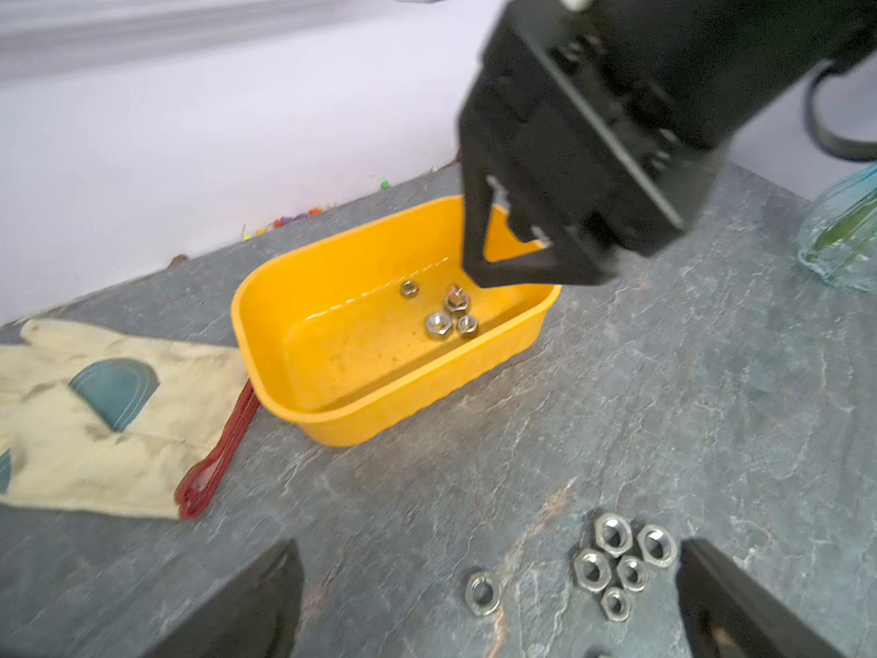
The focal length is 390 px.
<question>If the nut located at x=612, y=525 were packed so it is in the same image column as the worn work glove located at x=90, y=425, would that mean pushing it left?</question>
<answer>yes</answer>
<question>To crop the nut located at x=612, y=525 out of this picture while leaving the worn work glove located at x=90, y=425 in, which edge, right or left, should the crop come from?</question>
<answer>right</answer>
